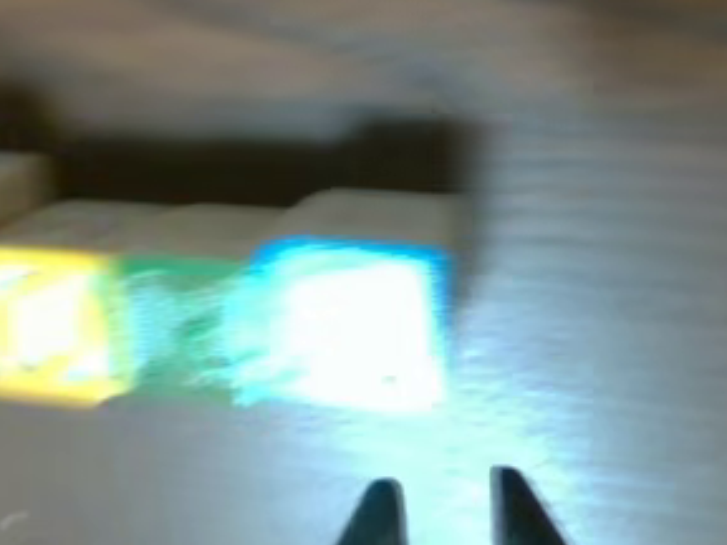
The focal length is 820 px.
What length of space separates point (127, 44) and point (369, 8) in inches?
1.99

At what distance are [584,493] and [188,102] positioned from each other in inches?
4.68

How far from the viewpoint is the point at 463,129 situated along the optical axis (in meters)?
0.16

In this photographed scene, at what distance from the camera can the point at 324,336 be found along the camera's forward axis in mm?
145

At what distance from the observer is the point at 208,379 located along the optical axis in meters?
0.15

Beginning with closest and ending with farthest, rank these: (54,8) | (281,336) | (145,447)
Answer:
1. (281,336)
2. (54,8)
3. (145,447)

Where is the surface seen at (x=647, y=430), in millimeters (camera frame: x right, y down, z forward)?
(60, 33, 170)

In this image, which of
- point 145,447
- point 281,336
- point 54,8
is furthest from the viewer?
point 145,447

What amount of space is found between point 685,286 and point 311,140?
79 mm

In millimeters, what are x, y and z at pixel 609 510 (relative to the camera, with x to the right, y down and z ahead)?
(55, 53, 179)

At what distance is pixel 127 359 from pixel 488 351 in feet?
0.24

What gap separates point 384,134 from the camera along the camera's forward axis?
0.16 meters

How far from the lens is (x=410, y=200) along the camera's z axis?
6.30 inches

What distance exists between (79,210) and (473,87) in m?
0.09

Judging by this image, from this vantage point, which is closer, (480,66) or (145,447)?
(480,66)

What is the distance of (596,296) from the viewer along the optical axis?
16.2 cm

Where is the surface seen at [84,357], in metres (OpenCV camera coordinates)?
(-0.052, 0.016, 0.159)

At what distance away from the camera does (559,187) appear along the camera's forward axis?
6.13 inches

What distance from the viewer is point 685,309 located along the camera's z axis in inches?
6.24

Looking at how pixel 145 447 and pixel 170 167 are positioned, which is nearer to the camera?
pixel 170 167

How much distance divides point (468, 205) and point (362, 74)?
0.03 metres

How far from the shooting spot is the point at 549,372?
0.559 ft

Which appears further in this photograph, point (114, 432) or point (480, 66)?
point (114, 432)
